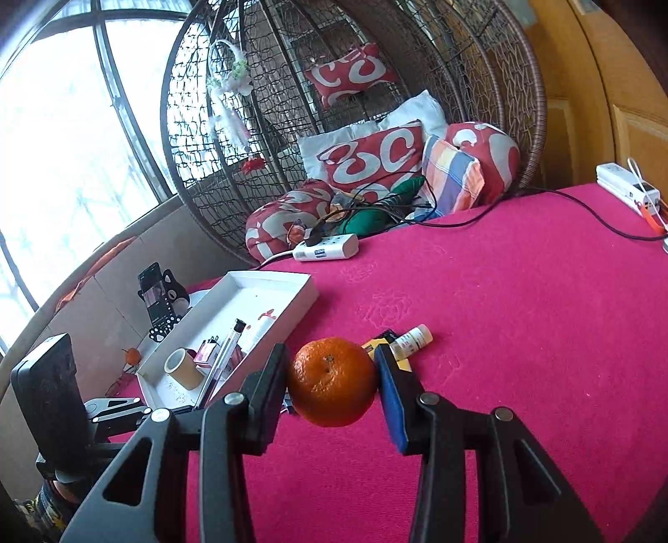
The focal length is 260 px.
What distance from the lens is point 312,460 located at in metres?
0.194

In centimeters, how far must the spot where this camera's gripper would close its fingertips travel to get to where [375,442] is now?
12.2

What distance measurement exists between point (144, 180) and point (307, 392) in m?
1.085

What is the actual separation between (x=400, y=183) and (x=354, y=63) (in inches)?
19.83

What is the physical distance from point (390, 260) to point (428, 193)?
297 mm

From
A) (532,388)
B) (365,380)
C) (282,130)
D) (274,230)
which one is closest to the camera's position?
(365,380)

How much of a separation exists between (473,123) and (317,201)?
0.486 m

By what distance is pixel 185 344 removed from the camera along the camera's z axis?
45.1 cm

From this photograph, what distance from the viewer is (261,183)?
0.859 meters

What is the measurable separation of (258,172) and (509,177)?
80.2 cm

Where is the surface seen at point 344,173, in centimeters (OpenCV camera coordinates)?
(4.4, -36.9, 81.5)

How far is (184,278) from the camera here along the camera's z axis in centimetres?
75.0

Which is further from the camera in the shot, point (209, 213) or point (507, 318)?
point (209, 213)

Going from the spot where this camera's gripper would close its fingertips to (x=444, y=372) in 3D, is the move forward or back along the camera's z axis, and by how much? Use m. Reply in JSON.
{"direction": "forward", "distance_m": 0.082}

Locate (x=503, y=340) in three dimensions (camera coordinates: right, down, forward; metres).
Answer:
(0.165, 0.056, 0.203)

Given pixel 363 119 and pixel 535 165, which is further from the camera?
pixel 363 119

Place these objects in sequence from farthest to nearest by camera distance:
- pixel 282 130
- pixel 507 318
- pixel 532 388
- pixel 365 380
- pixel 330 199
pixel 282 130 → pixel 330 199 → pixel 507 318 → pixel 532 388 → pixel 365 380

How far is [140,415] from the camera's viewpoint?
15.9 cm

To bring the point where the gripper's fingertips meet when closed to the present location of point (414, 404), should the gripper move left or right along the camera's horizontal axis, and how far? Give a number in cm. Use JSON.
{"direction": "right", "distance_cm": 2.7}

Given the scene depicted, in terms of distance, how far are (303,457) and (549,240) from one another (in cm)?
39.9

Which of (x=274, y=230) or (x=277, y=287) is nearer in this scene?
(x=277, y=287)

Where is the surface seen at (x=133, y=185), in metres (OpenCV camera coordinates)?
(-0.796, -0.391, 0.758)

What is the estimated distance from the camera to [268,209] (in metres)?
0.655

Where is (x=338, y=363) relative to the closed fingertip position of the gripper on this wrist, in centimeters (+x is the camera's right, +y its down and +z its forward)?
(0.2, -0.3, -2.6)

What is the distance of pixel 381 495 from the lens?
0.476 ft

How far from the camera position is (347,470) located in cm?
17.4

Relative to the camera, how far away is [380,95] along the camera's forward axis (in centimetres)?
83.6
